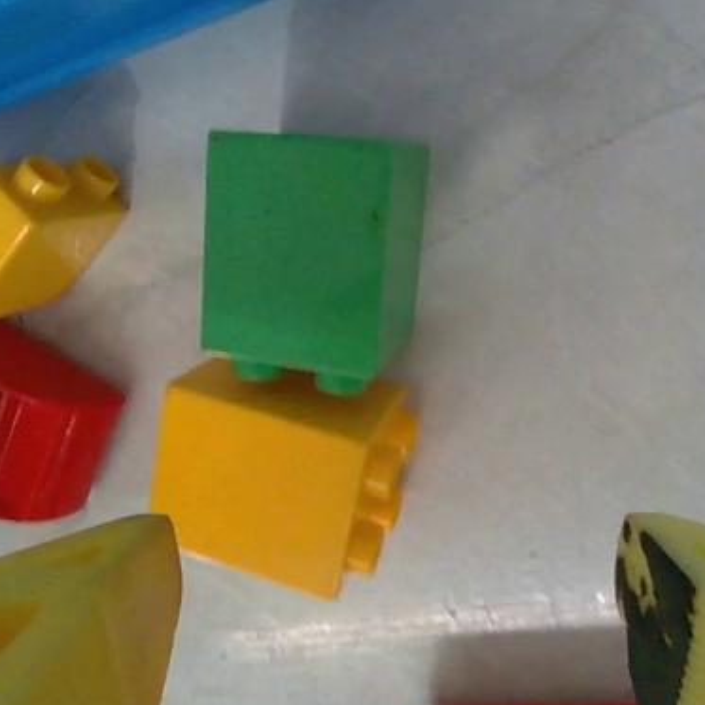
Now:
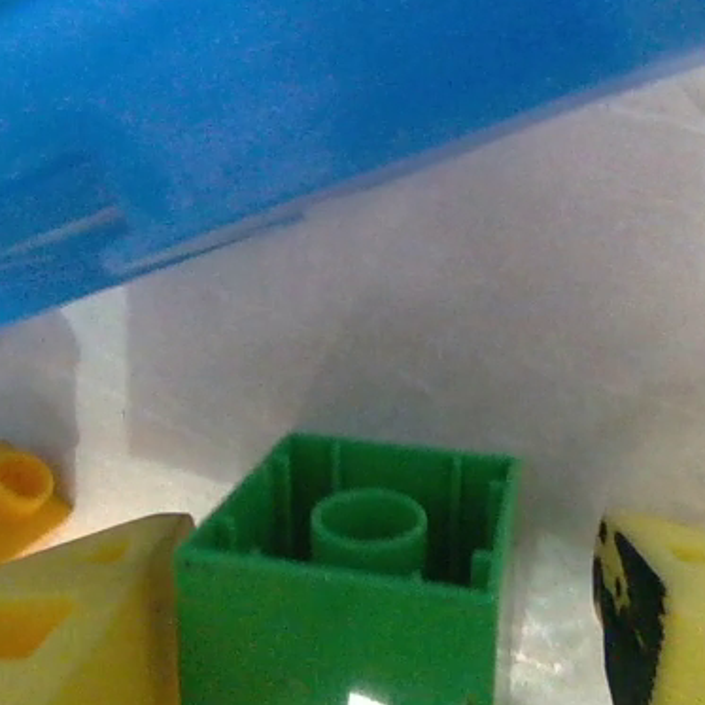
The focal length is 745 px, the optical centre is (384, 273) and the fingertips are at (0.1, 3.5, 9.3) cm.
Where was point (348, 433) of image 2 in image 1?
[320, 132]
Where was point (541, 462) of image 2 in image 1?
[440, 144]
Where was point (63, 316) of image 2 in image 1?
[130, 68]
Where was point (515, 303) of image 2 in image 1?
[427, 35]
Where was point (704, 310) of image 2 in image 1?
[542, 33]
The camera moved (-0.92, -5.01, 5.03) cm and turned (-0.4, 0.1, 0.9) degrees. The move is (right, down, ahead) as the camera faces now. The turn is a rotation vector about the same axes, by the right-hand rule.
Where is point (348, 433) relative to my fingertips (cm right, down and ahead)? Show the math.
Same point in image 1: (320, 132)
Lens distortion: small
Corrected for the turn = (320, 132) rotated by (0.4, -0.1, -0.9) degrees = (316, 128)
Parallax in y = 128 - 433 = -305 px
Pixels from centre = 128 - 273 = -145 px
Depth = (focal length · move down - pixels from centre · move ahead) / parallax = (745 · (-5.01) - (-145) · 5.03) / (-305) = (-3732.45 - (-729.35)) / (-305) = -3003.1 / (-305) = 9.8 cm
Right of the camera = (x - centre x) · depth / focal length = (348 - 384) · 9.8 / 745 = -0.5 cm
Down from the camera = (y - centre y) · depth / focal length = (433 - 273) · 9.8 / 745 = 2.1 cm
Offset = (right, down, depth) - fingertips = (-0.5, 2.1, 9.8) - (0.1, 3.5, 9.3) = (-0.6, -1.4, 0.5) cm
Would the fingertips close on that exact spot? maybe
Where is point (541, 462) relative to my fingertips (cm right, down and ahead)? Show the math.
Same point in image 1: (440, 144)
Lens distortion: small
Corrected for the turn = (440, 144) rotated by (0.4, -0.1, -0.9) degrees = (437, 138)
Parallax in y = 138 - 462 = -324 px
Pixels from centre = 138 - 273 = -135 px
Depth = (focal length · move down - pixels from centre · move ahead) / parallax = (745 · (-5.01) - (-135) · 5.03) / (-324) = (-3732.45 - (-679.05)) / (-324) = -3053.4 / (-324) = 9.4 cm
Right of the camera = (x - centre x) · depth / focal length = (541 - 384) · 9.4 / 745 = 2.0 cm
Down from the camera = (y - centre y) · depth / focal length = (462 - 273) · 9.4 / 745 = 2.4 cm
Offset = (right, down, depth) - fingertips = (2.0, 2.4, 9.4) - (0.1, 3.5, 9.3) = (1.9, -1.1, 0.1) cm
Would the fingertips close on that exact spot? maybe
